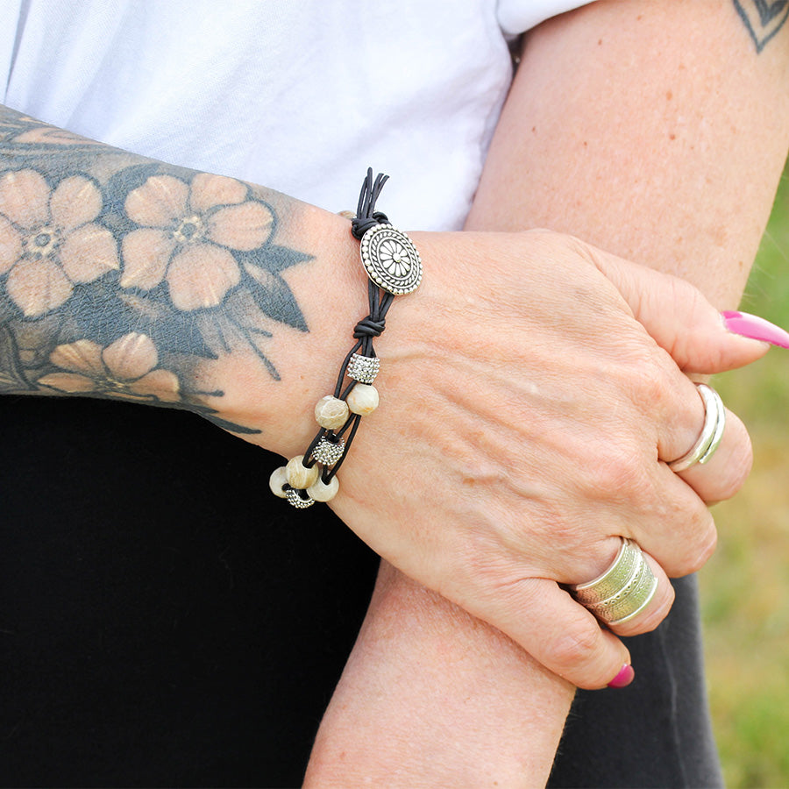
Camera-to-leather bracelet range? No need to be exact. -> Around 25 centimeters.
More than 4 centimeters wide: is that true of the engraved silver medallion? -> No.
